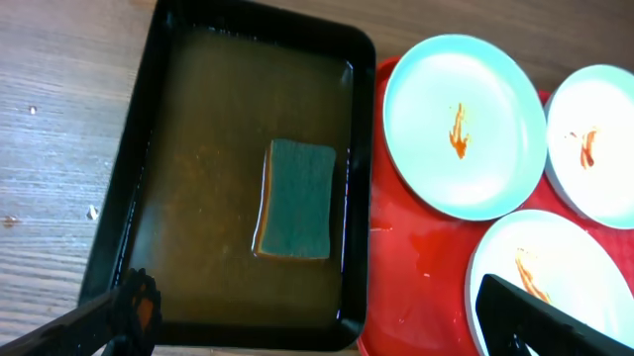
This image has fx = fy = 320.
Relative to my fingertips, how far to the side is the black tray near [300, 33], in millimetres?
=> left: 16 mm
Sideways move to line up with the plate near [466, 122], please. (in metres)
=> right: 0.151 m
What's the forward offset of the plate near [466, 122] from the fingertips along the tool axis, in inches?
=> approximately 9.8 in
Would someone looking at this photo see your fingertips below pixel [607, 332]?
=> no
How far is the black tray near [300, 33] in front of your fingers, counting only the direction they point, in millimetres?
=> approximately 252 mm
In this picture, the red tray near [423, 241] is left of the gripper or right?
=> right
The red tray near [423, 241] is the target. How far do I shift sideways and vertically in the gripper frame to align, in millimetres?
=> right: 98 mm and down: 112 mm
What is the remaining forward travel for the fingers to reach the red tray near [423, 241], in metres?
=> approximately 0.172 m
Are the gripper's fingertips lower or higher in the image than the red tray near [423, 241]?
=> lower
